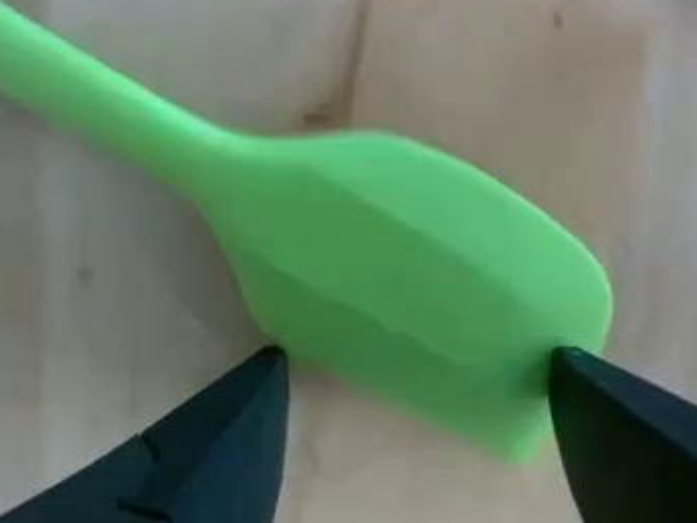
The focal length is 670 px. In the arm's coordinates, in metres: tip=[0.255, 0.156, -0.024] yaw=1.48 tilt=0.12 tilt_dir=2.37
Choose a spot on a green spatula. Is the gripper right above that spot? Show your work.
Green spatula: pixel (394, 296)
Where the gripper would land: (433, 385)
Offset right in the image ~ -0.009 m
Offset up in the image ~ 0.020 m
Image right, in the arm's axes = (cos(yaw), sin(yaw)) = (cos(1.48), sin(1.48)) = (0.091, 0.996)
Image up, in the arm's axes = (-sin(yaw), cos(yaw)) = (-0.996, 0.091)
Move = offset right * image right + offset up * image up = -0.009 * (0.091, 0.996) + 0.020 * (-0.996, 0.091) = (-0.021, -0.007) m
Goal = tip + move = (0.255, 0.156) + (-0.021, -0.007) = (0.234, 0.149) m
Distance to move = sqrt((-0.021)**2 + (-0.007)**2) = 0.022 m
Lined up (within 0.02 m)? 0.022 >= 0.02, so no
